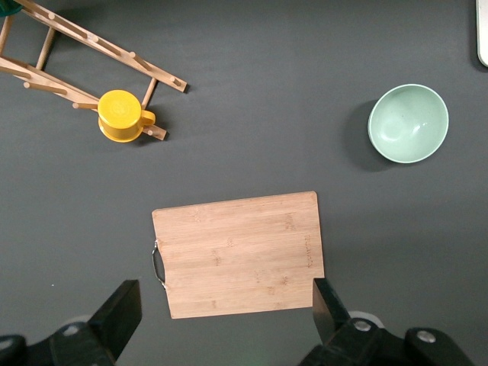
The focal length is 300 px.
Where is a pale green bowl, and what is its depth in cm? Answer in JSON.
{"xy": [409, 120], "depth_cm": 54.2}
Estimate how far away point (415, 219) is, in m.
0.581
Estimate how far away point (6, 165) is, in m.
0.607
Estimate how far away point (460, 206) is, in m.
0.573
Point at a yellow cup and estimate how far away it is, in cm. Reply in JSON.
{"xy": [123, 118], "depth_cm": 47.7}
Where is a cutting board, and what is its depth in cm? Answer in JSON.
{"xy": [239, 255], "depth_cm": 59.8}
